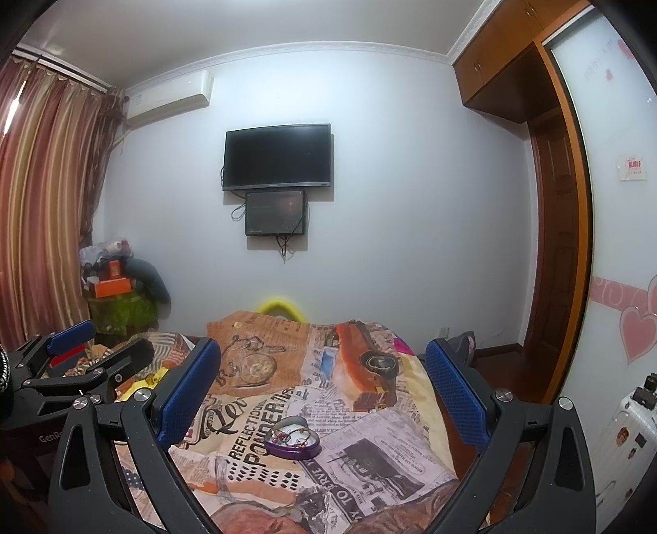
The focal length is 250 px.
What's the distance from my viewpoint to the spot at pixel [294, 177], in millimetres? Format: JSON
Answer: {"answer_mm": 1512}
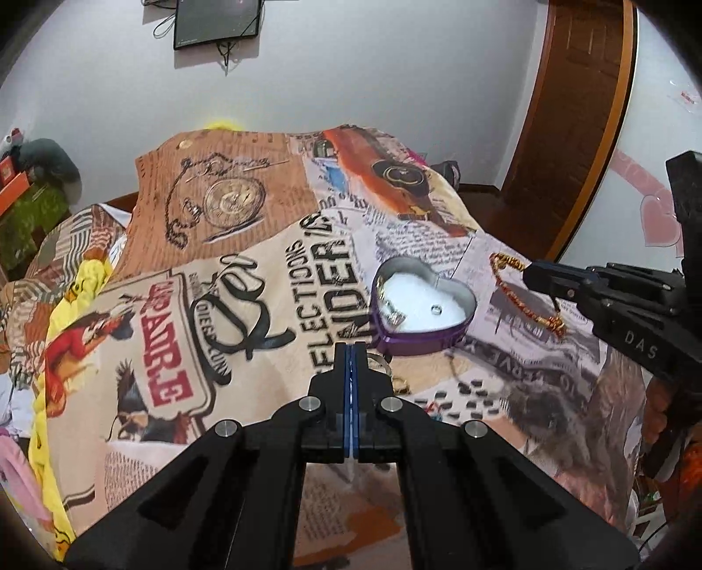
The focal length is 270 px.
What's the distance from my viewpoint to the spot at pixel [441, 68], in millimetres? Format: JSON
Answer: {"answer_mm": 1140}
